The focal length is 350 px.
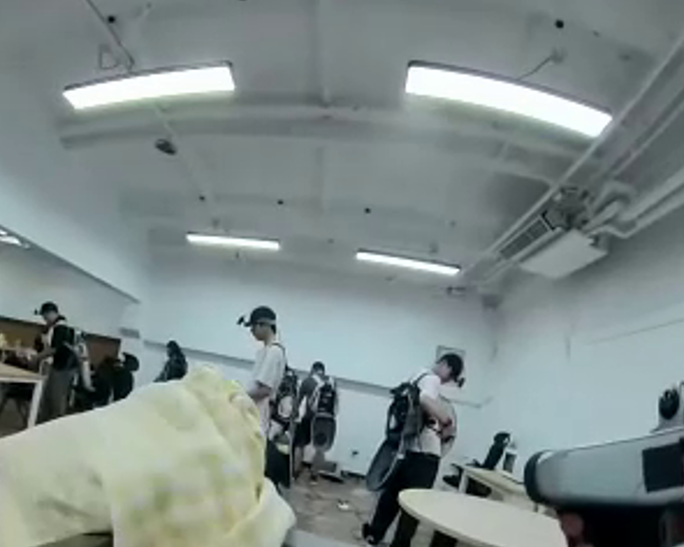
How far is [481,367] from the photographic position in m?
6.467

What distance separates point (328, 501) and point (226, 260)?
4447 mm

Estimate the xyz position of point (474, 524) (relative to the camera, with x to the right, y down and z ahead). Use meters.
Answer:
(0.711, 1.086, 1.468)

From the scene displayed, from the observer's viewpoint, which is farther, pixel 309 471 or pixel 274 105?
pixel 309 471

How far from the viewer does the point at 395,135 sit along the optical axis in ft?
12.156

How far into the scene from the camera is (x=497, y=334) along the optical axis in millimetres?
6535

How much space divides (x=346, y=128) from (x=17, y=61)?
3379mm

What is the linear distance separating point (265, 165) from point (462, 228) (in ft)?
9.342

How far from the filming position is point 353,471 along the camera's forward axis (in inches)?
223.08

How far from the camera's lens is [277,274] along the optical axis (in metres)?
6.415

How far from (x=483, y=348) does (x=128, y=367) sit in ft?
19.304

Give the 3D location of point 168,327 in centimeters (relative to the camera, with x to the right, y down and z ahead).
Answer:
(-312.1, 93.5, 586.2)

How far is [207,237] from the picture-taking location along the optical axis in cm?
478.2

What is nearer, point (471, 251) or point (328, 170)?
point (328, 170)

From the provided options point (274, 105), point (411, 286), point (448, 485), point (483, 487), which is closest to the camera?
point (274, 105)

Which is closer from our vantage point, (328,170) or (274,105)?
(274,105)

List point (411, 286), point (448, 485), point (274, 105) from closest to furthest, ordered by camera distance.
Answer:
point (274, 105), point (448, 485), point (411, 286)

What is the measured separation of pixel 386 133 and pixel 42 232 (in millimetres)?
3932

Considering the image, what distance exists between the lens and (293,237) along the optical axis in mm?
6071

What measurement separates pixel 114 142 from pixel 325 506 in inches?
198.77

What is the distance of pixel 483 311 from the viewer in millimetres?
6762

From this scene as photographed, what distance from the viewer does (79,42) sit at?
245.4 centimetres

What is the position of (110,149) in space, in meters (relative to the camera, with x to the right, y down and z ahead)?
(-2.803, -1.798, 3.906)
